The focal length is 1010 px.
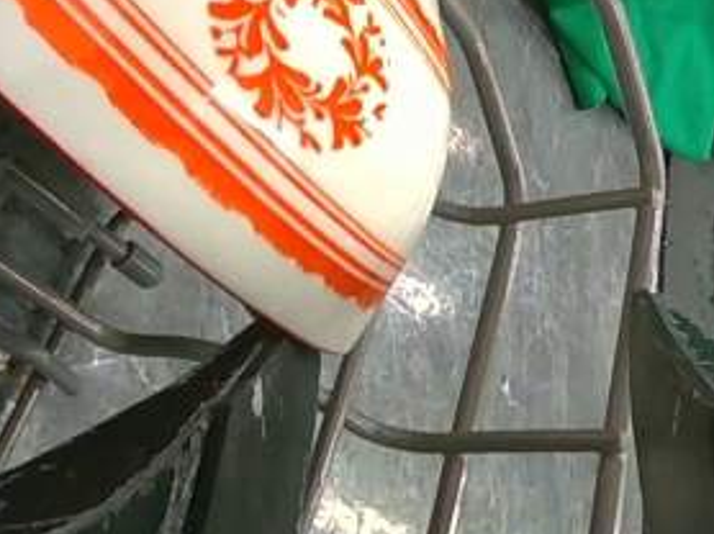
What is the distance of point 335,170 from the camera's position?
117mm

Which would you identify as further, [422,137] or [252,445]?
[422,137]

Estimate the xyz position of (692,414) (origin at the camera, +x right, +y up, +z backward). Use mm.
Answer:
(34, -15, -100)

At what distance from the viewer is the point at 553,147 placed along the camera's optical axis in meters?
0.39

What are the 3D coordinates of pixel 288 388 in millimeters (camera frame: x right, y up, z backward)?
(-8, -15, -126)

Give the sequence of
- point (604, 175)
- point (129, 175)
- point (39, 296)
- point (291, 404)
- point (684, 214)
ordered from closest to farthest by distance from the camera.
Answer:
point (129, 175) < point (291, 404) < point (39, 296) < point (604, 175) < point (684, 214)

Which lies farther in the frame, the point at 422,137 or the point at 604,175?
the point at 604,175

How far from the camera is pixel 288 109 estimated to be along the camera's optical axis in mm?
113

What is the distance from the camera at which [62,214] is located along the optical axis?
0.21 m

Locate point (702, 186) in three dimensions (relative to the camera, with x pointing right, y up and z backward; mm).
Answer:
(186, 43, -523)

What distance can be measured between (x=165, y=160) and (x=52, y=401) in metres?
0.11

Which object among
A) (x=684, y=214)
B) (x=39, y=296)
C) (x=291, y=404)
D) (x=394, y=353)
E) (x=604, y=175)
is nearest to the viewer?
(x=291, y=404)

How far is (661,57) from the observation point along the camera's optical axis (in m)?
0.46

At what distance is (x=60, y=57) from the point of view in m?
0.10

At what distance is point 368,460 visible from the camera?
27.8 centimetres

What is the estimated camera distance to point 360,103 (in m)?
0.12

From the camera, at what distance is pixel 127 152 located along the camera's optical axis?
10.4cm

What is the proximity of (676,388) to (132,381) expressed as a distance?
138mm

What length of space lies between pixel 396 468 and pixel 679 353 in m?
0.18

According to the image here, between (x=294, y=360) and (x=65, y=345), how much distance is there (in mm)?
92

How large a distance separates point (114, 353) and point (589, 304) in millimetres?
235
